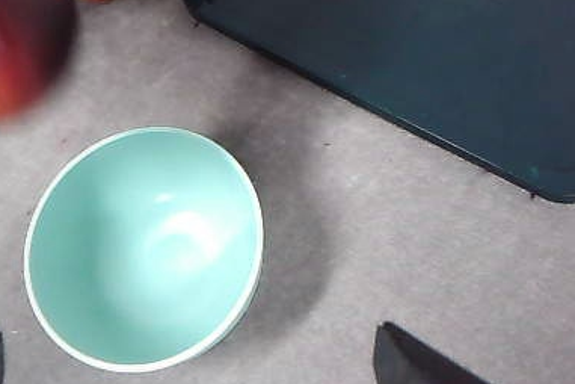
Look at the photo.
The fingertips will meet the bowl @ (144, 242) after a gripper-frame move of 2.5 cm to the left, 9.5 cm down and 23.7 cm forward.
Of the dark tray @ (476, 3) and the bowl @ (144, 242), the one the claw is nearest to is the bowl.
